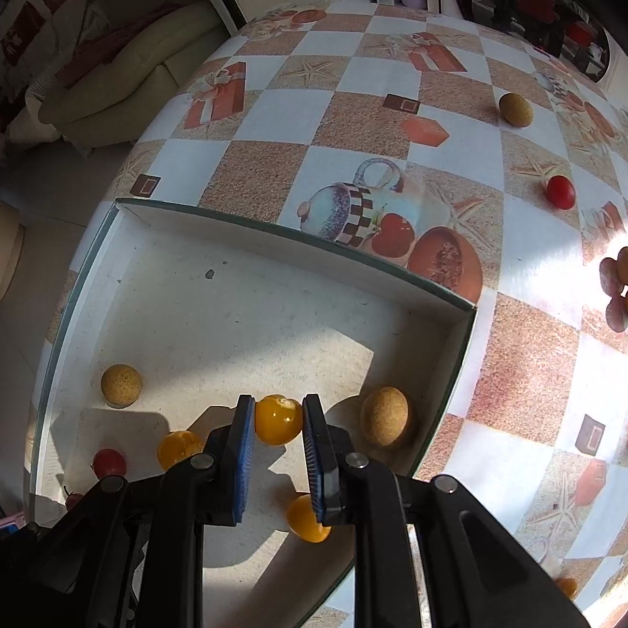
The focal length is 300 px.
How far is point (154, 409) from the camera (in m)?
0.161
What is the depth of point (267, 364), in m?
0.147
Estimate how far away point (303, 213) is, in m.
0.159
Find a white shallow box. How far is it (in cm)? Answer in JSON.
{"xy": [221, 308], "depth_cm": 16.0}
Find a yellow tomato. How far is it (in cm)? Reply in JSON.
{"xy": [277, 415], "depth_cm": 11.7}
